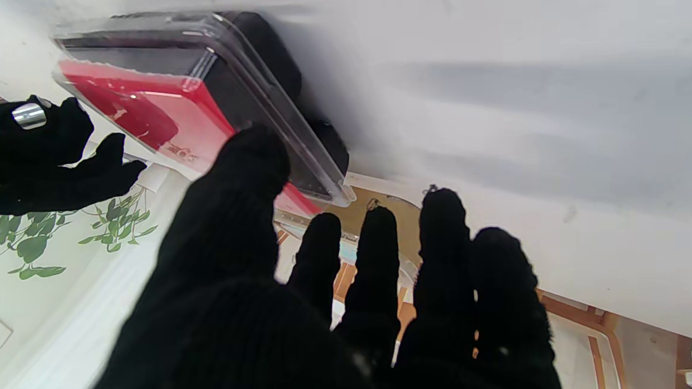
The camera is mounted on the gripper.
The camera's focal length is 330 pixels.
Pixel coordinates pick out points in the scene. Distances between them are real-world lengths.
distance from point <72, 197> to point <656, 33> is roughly 37 centimetres
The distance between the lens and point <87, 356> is 62 centimetres.
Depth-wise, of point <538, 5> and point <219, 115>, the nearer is point <538, 5>.
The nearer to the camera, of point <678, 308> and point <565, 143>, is point <565, 143>.
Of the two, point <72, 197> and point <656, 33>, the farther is point <72, 197>.
